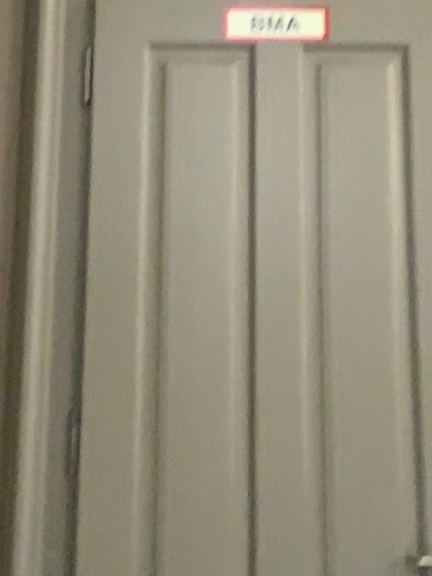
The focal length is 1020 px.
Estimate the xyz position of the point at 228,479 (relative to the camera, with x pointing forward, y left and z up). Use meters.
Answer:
(2.68, -0.03, -0.49)

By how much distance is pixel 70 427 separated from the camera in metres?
2.69

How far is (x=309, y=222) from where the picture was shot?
276cm

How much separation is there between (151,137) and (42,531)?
107 centimetres

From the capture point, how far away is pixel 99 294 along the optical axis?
8.91 feet

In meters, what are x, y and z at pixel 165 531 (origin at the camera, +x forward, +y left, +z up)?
(2.65, 0.13, -0.62)

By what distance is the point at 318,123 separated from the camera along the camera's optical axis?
279 centimetres

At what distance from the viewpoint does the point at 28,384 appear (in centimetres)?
271

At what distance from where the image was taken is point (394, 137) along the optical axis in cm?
280

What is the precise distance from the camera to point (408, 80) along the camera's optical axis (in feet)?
9.29

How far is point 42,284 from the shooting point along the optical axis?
2735 millimetres

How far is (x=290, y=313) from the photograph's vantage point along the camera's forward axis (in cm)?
273

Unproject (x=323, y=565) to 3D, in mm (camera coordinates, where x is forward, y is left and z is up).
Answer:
(2657, -269, -695)
